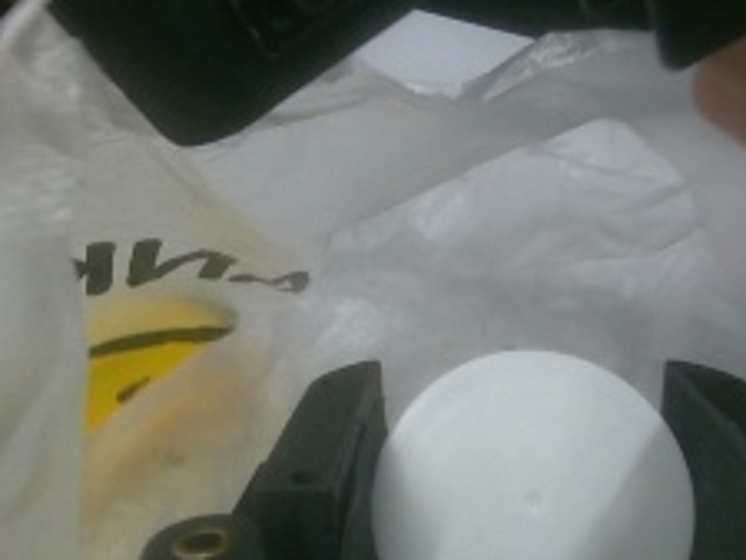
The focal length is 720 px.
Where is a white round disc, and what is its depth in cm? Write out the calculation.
Pixel: (535, 495)
Edges: (376, 511), (691, 511)
Size in pixels = 691 - 376 = 315 px
Real size ≈ 3.5 cm
Depth = focal length * real size / size in pixels = 720 * 3.5 / 315 = 8.0 cm
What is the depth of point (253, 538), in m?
0.068
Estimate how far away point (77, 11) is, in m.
0.082
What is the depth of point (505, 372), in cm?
8.3
